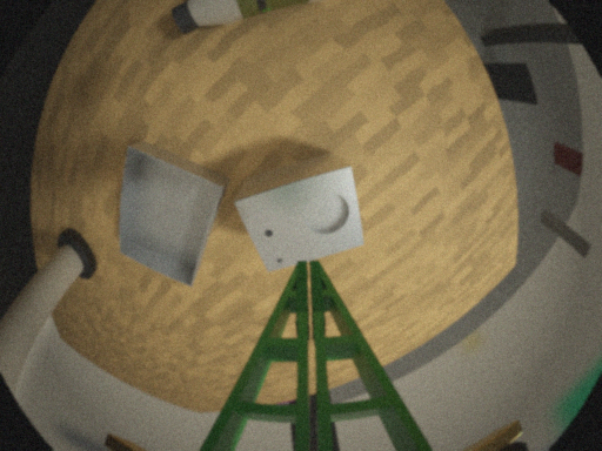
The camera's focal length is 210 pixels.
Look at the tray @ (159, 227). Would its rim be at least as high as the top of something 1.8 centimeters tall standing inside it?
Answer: Yes.
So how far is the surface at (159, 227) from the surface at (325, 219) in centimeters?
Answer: Approximately 18.0 centimeters.
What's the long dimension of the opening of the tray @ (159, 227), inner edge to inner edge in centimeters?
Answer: Approximately 12.4 centimeters.
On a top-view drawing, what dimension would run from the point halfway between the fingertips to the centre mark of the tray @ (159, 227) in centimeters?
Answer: Approximately 13.4 centimeters.
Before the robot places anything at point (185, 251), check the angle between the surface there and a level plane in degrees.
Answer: Approximately 0 deg.
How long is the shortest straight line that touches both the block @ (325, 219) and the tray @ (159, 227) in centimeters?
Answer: Approximately 1.4 centimeters.
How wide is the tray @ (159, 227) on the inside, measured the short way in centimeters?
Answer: Approximately 9.7 centimeters.
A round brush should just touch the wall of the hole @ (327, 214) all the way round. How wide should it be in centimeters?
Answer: Approximately 3.3 centimeters.
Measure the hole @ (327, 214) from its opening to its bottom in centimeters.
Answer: Approximately 0.5 centimeters.
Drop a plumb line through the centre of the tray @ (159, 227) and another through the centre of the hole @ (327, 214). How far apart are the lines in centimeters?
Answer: Approximately 15.3 centimeters.
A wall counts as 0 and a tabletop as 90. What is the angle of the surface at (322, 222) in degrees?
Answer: Approximately 90 deg.
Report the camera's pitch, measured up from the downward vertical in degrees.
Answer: Approximately 29 deg.
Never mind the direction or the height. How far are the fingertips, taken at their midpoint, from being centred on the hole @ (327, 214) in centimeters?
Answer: Approximately 2.1 centimeters.
